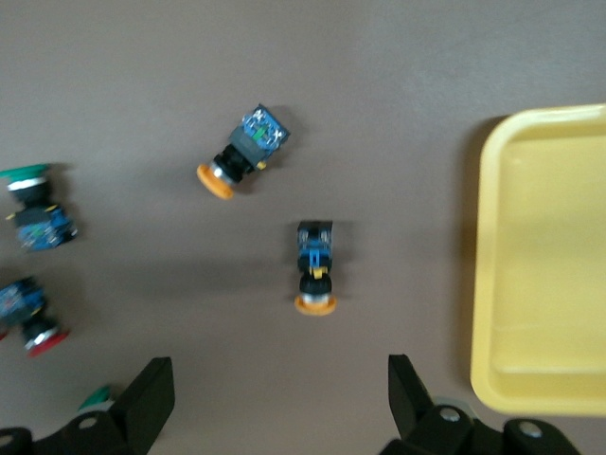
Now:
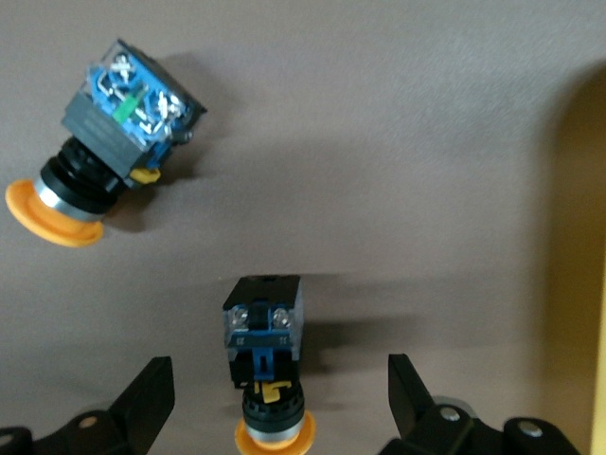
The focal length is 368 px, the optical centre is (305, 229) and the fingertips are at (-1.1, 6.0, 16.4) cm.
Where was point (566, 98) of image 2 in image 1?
[469, 136]
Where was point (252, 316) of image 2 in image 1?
[310, 235]
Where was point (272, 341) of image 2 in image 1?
[320, 247]
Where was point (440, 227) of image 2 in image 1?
[405, 198]
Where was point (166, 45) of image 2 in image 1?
[272, 101]
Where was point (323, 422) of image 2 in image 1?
[340, 304]
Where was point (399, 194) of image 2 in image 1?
[385, 181]
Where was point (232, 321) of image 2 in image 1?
[301, 237]
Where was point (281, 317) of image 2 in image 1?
[324, 236]
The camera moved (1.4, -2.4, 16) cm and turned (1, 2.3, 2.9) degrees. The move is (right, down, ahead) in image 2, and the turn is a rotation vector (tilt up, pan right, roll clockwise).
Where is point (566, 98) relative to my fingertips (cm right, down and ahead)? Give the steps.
Match in image 1: (469, 136)
Lens distortion: small
With the camera's turn undone = (469, 136) rotated by (-1, -2.3, -2.9) degrees = (446, 137)
Parallax in x = 446 - 566 = -120 px
Pixels from centre = 446 - 305 = 141 px
Depth = (focal length · move right - pixels from centre · move ahead) / parallax = (368 · 1.4 - 141 · 16) / (-120) = (515.2 - 2256) / (-120) = -1740.8 / (-120) = 14.5 cm
Right of the camera = (x - centre x) · depth / focal length = (566 - 305) · 14.5 / 368 = 10.3 cm
Down from the camera = (y - centre y) · depth / focal length = (98 - 229) · 14.5 / 368 = -5.2 cm
Offset = (right, down, depth) - fingertips = (10.3, -5.2, 14.5) - (-1.1, 6.0, 16.4) = (11.4, -11.2, -1.9) cm
Between the fingers? no
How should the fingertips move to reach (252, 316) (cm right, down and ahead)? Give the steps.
Match in image 1: (310, 235)
Lens distortion: small
With the camera's turn undone = (310, 235) rotated by (-1, -2.3, -2.9) degrees = (296, 242)
Parallax in y = 242 - 316 = -74 px
Pixels from centre = 242 - 229 = 13 px
Depth = (focal length · move down - pixels from centre · move ahead) / parallax = (368 · (-2.4) - 13 · 16) / (-74) = (-883.2 - 208) / (-74) = -1091.2 / (-74) = 14.7 cm
Right of the camera = (x - centre x) · depth / focal length = (252 - 305) · 14.7 / 368 = -2.1 cm
Down from the camera = (y - centre y) · depth / focal length = (316 - 229) · 14.7 / 368 = 3.5 cm
Offset = (right, down, depth) - fingertips = (-2.1, 3.5, 14.7) - (-1.1, 6.0, 16.4) = (-1.0, -2.5, -1.7) cm
Between the fingers? no
